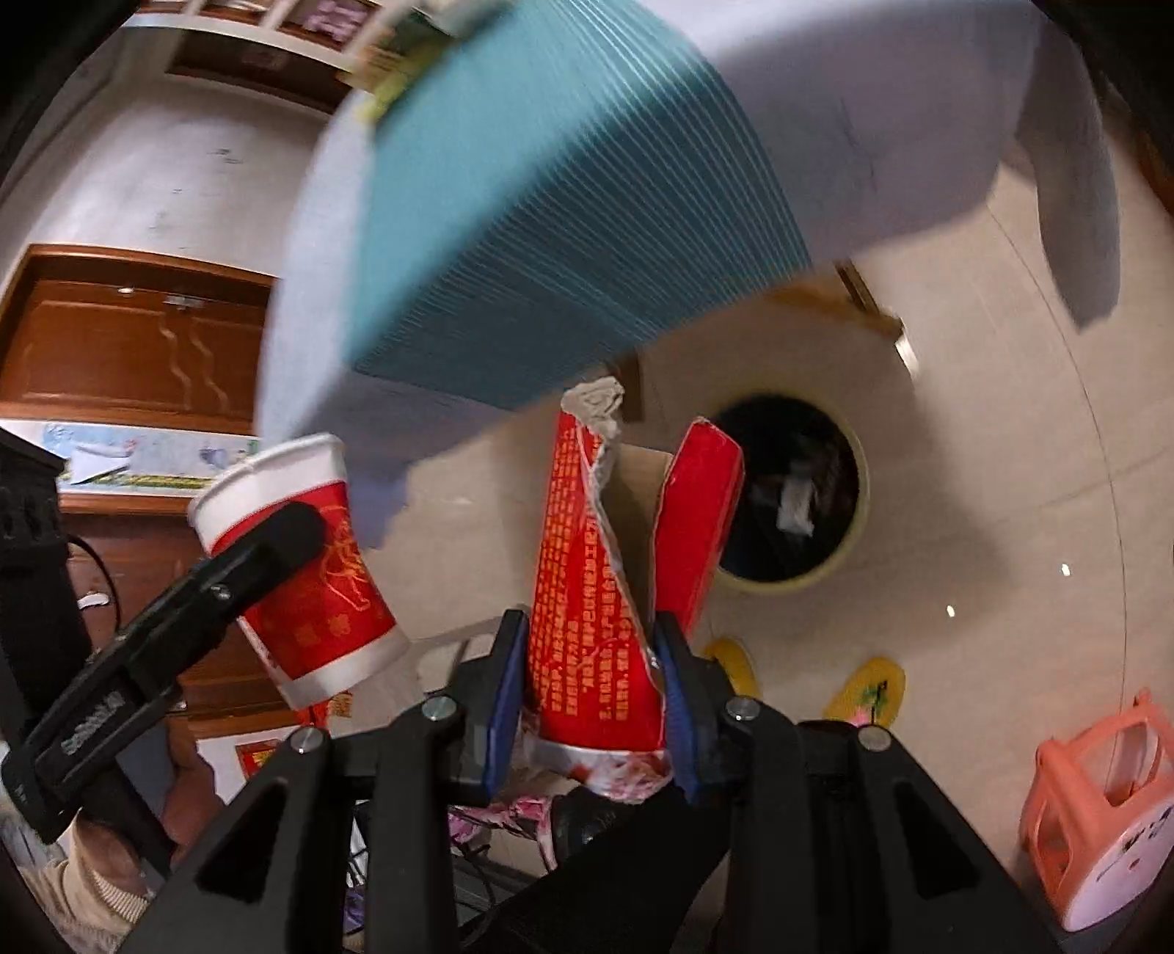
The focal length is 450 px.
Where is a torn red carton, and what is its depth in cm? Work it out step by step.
Location: (637, 525)
Opposite edges: (537, 570), (700, 610)
Size in pixels = √((700 − 537)² + (610 − 570)²) = 168 px
Physical size ≈ 4.2 cm
Distance = focal length × physical size ÷ size in pixels = 450 × 4.2 ÷ 168 = 11.2 cm
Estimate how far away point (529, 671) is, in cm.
10.0
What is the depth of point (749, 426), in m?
0.56
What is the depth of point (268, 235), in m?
1.68
